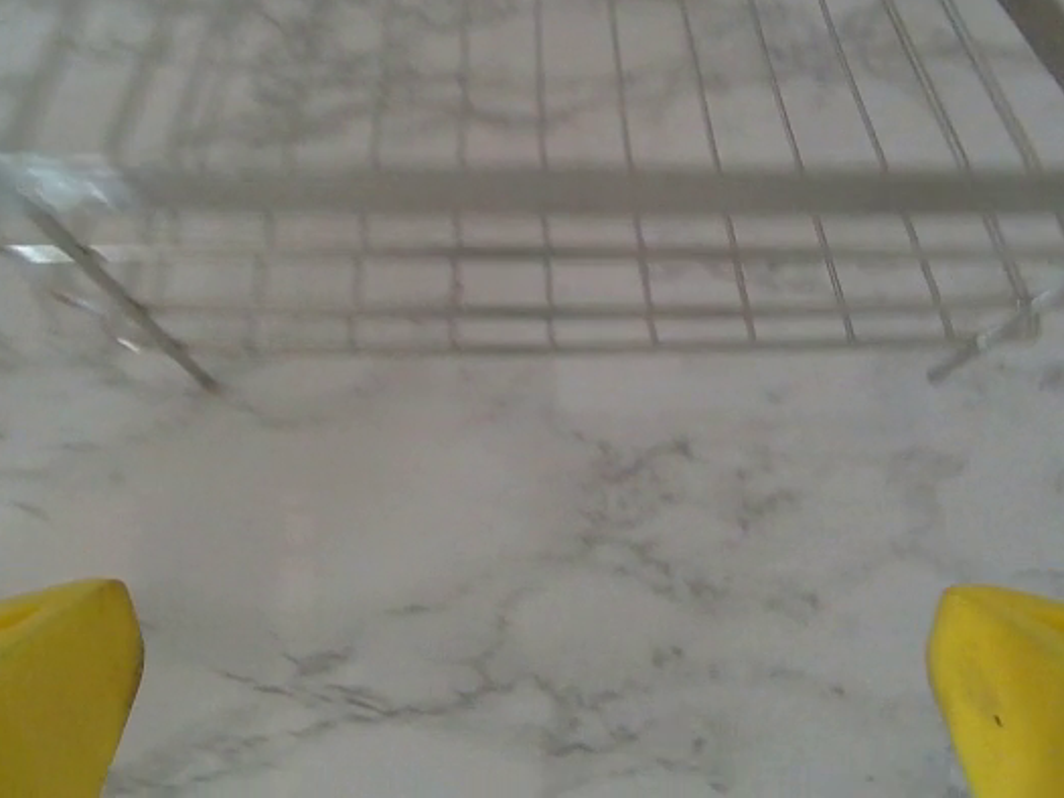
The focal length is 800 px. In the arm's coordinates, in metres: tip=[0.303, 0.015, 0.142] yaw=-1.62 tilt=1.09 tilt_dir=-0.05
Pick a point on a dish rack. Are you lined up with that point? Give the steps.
Dish rack: at (377, 90)
Going straight down, the gripper lands at: (526, 784)
Offset right in the picture ≈ -0.066 m
Offset up in the picture ≈ 0.253 m
Picture right, in the arm's axes = (cos(yaw), sin(yaw)) = (cos(-1.62), sin(-1.62)) = (-0.049, -0.999)
Picture up, in the arm's axes = (-sin(yaw), cos(yaw)) = (0.999, -0.049)
Move = offset right * picture right + offset up * picture up = -0.066 * (-0.049, -0.999) + 0.253 * (0.999, -0.049) = (0.256, 0.054) m
Goal = tip + move = (0.303, 0.015) + (0.256, 0.054) = (0.559, 0.069) m
Length of the move = sqrt(0.256^2 + 0.054^2) = 0.262 m
Lined up (within 0.02 m)? 0.262 >= 0.02, so no
